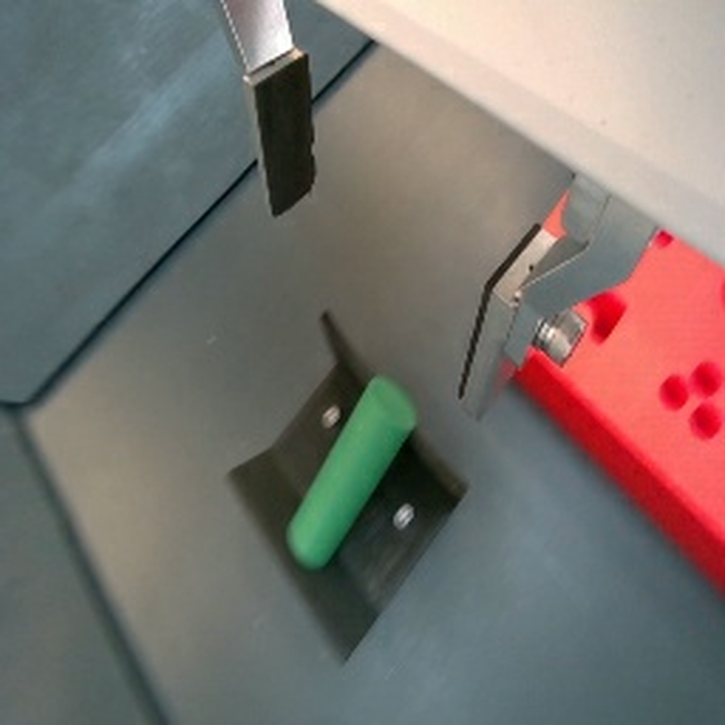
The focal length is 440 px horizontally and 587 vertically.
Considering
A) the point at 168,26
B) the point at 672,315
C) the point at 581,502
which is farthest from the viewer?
the point at 168,26

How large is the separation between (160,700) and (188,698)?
0.021 m

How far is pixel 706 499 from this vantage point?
25.1 centimetres

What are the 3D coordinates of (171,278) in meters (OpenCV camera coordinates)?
(-0.162, -0.055, 0.390)

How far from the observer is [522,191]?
370 millimetres

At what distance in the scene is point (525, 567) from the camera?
0.980 ft

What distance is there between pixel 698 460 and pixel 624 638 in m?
0.098

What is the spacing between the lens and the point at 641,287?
287mm

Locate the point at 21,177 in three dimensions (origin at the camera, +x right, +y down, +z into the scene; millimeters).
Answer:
(-260, -109, 342)

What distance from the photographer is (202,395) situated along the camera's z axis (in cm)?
35.9

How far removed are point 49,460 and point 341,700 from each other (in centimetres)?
27.4

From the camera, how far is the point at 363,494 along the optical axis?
10.53 inches

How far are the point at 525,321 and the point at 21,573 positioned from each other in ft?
1.188

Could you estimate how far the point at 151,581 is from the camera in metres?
0.326

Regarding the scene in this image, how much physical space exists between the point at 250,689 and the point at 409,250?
274 millimetres

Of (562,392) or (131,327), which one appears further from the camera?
(131,327)

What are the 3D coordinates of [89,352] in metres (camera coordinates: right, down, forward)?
(-0.230, -0.006, 0.381)

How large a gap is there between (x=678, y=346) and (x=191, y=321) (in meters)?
0.358

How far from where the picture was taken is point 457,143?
39.0 cm

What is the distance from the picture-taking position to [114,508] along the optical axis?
343 millimetres

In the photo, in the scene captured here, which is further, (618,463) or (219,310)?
(219,310)

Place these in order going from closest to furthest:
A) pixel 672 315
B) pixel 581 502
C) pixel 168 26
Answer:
pixel 672 315, pixel 581 502, pixel 168 26

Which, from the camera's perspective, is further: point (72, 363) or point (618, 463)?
point (72, 363)
